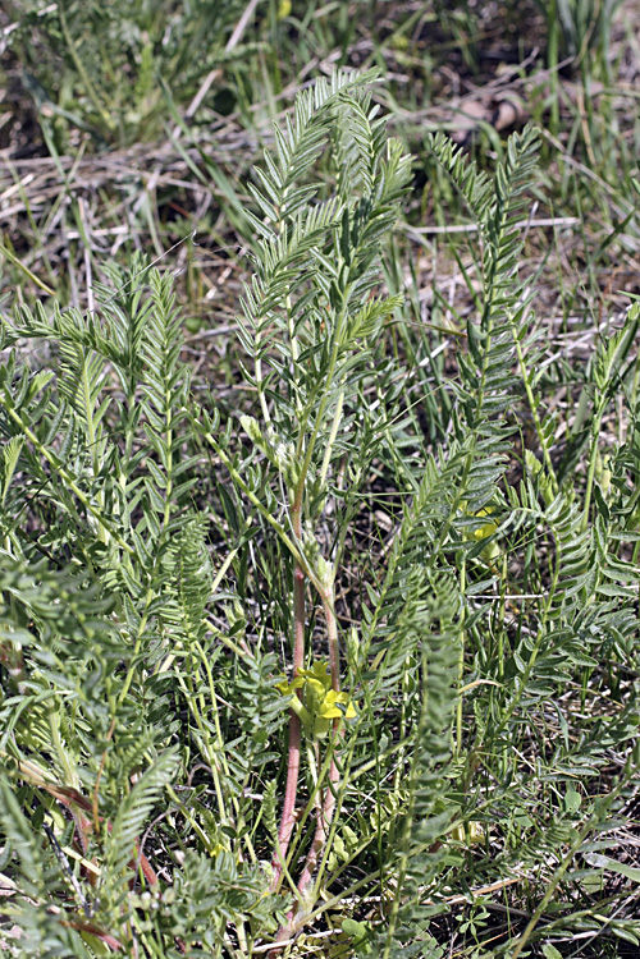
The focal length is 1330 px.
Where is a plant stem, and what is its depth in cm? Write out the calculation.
Location: (295, 717)
Edge pixels: (275, 886), (302, 487)
Size in the image = √((302 - 275)² + (886 - 487)²) = 400 px
Actual size ≈ 18.0 cm
Depth = focal length · actual size / size in the image = 1330 · 18.0 / 400 = 59.9 cm
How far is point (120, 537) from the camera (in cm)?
58.9
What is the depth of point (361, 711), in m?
0.571
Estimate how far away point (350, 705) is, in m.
0.574
